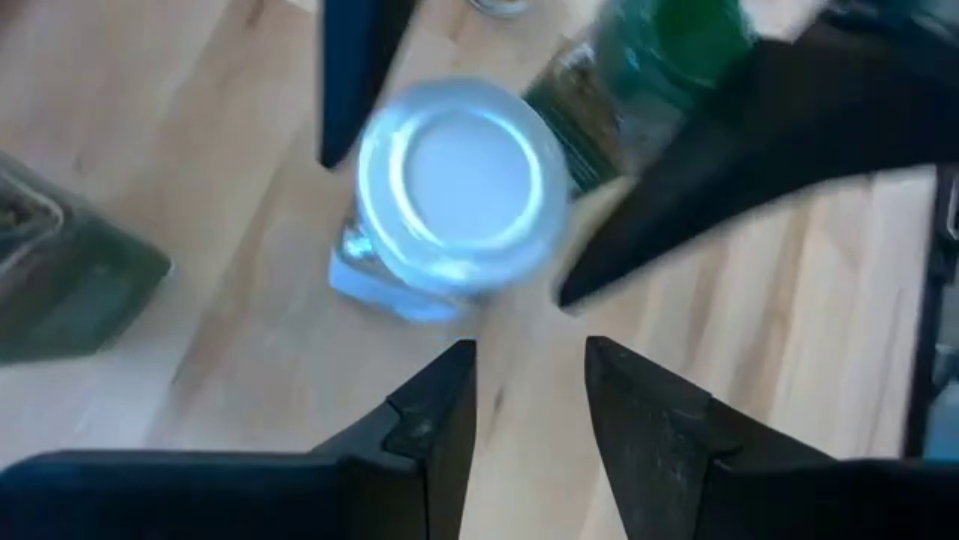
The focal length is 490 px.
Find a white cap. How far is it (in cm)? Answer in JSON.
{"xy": [460, 170], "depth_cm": 9.6}
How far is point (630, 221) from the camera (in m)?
0.103
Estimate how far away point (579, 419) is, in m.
0.217
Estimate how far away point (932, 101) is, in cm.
6.4
